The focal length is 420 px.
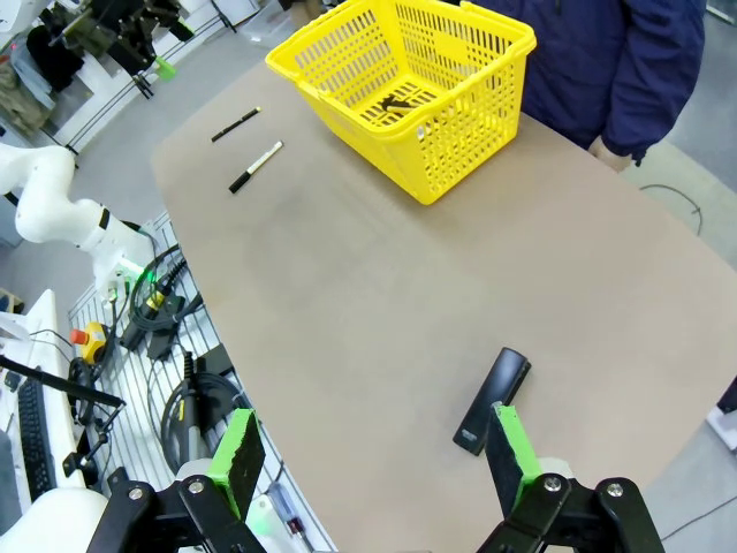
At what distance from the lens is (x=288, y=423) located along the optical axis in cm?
51.2

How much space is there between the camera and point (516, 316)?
47.6 cm

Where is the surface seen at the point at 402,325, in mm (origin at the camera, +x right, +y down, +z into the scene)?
(42, 46, 520)

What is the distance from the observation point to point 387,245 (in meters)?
0.580

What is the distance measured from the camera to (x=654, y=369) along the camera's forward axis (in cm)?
38.9

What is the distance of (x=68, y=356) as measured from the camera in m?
0.946

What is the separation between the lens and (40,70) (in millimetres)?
2652

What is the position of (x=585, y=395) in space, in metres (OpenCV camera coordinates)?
(0.239, 0.118, 0.408)

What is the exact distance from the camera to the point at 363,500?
43.8 cm

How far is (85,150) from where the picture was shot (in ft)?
11.670

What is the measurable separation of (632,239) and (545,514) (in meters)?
0.497

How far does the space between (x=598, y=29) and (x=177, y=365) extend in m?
0.965

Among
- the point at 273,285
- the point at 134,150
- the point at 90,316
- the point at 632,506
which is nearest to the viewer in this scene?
the point at 632,506

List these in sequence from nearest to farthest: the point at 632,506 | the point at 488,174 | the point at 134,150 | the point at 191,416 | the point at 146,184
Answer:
the point at 632,506 < the point at 488,174 < the point at 191,416 < the point at 146,184 < the point at 134,150

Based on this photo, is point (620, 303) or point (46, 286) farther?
point (46, 286)

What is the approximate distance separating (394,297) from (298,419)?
199mm

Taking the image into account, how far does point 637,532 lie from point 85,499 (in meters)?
0.541

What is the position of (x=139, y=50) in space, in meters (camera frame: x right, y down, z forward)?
(-0.280, -0.291, 0.399)

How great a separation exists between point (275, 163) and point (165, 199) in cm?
28.6

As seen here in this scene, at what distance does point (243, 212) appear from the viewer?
71.7cm

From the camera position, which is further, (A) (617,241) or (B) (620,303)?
(A) (617,241)

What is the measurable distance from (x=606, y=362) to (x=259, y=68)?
1.023m

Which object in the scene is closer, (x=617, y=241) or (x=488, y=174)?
(x=617, y=241)
